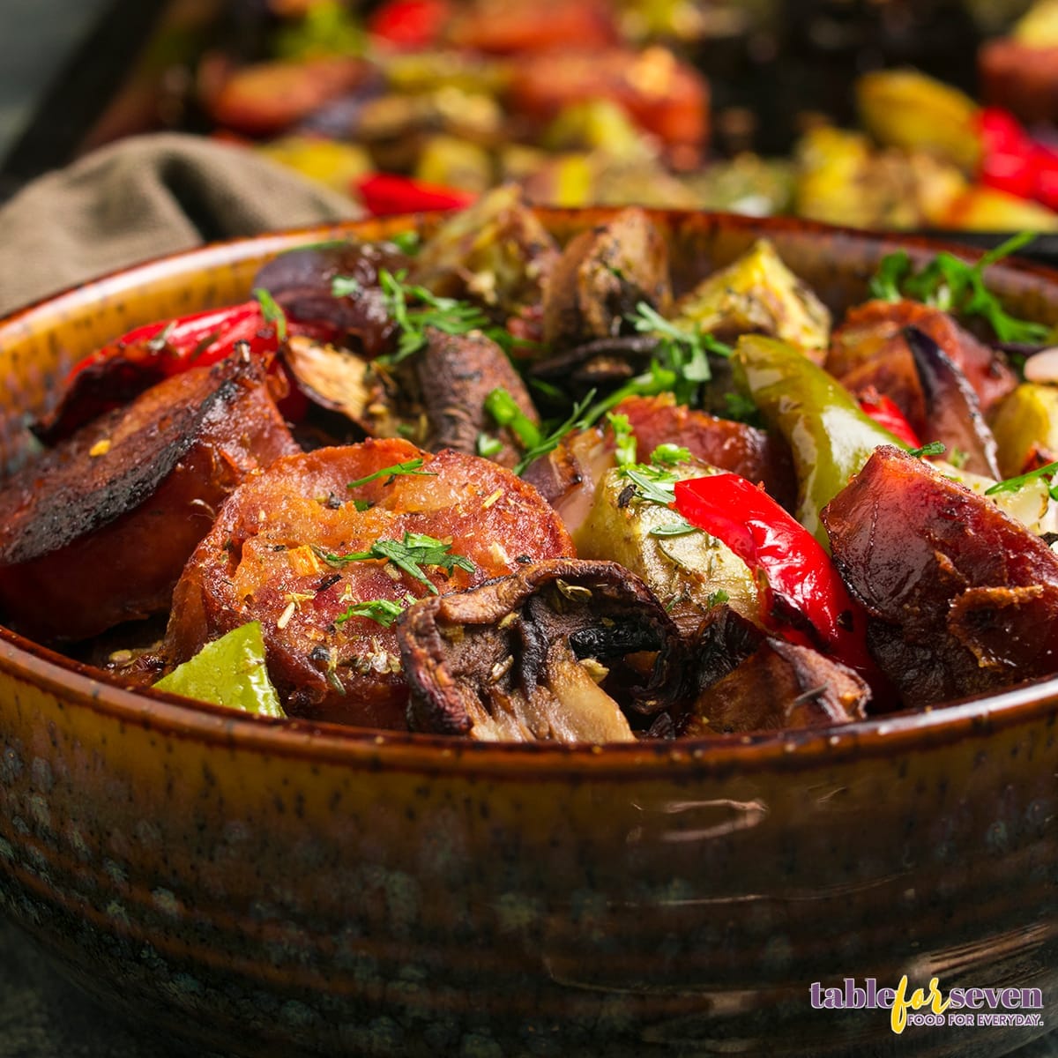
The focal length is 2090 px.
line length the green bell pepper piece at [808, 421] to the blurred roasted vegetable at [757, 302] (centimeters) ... 3.5
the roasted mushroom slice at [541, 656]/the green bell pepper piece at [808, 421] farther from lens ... green bell pepper piece
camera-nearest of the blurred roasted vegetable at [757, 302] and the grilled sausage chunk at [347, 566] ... grilled sausage chunk
